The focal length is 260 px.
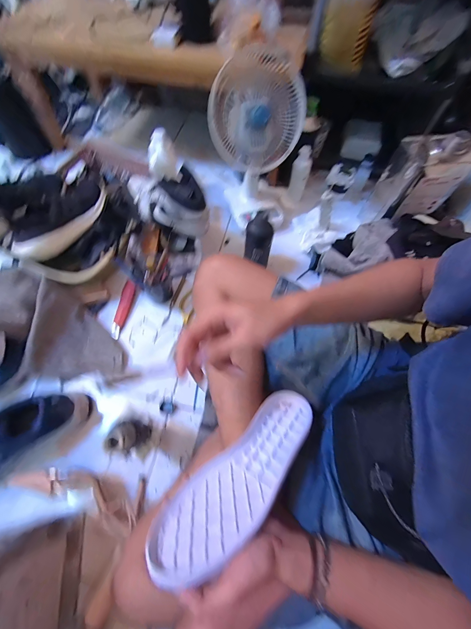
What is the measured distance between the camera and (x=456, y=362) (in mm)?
270

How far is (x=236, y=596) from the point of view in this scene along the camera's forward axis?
9.69 inches

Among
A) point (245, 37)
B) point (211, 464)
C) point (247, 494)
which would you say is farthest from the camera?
point (245, 37)

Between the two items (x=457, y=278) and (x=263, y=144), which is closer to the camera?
(x=457, y=278)

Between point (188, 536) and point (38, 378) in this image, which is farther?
point (38, 378)

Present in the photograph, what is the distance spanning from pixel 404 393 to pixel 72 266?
0.699 meters

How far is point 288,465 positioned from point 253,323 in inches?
8.52

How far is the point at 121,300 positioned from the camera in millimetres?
657

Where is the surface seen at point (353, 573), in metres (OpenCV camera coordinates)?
(0.132, 0.291, 0.293)

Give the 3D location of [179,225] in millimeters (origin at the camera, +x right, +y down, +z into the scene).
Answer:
(-131, -210, 608)

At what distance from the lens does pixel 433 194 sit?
66.3 cm

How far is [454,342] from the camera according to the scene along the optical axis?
0.941 feet

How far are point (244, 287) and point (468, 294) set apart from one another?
0.998 feet

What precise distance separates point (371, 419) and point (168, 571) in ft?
0.940

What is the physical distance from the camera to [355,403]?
378 millimetres

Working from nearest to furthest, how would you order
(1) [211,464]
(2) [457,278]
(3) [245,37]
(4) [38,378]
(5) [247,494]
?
(2) [457,278]
(5) [247,494]
(1) [211,464]
(4) [38,378]
(3) [245,37]

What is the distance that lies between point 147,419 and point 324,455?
30.0cm

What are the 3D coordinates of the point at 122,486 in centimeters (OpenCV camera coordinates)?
(-20.6, 31.2, 47.1)

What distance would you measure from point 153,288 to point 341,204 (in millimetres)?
660

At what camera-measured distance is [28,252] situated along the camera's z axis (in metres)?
0.553

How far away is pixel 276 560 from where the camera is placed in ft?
0.936

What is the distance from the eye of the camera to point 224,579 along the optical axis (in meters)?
0.264
